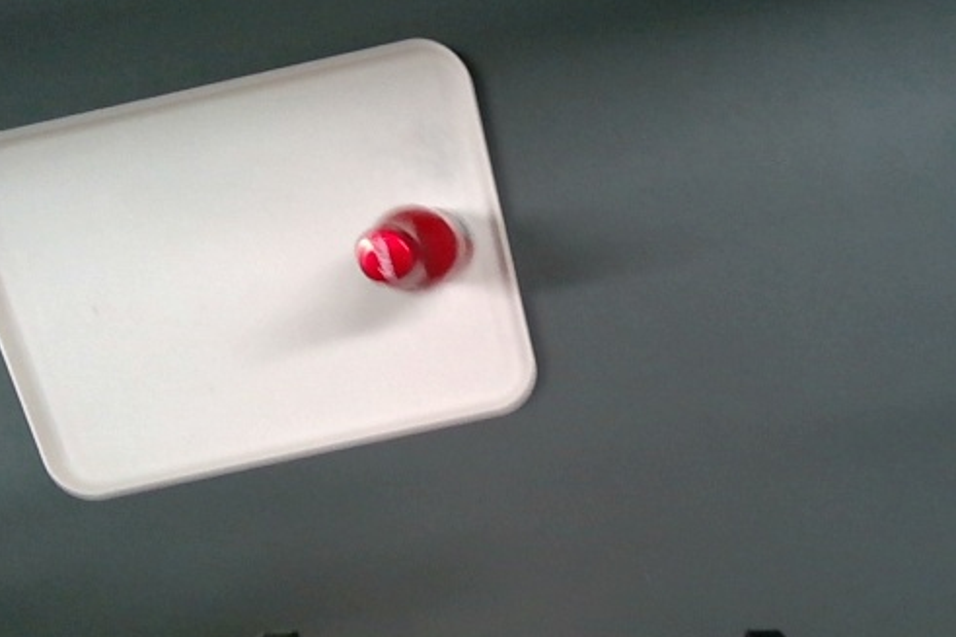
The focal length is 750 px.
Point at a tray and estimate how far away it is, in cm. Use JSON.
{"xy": [185, 310], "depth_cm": 54.3}
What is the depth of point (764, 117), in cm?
53.1
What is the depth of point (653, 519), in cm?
59.2
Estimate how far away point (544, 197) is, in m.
0.54
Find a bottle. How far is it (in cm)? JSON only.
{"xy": [407, 248], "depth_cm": 36.3}
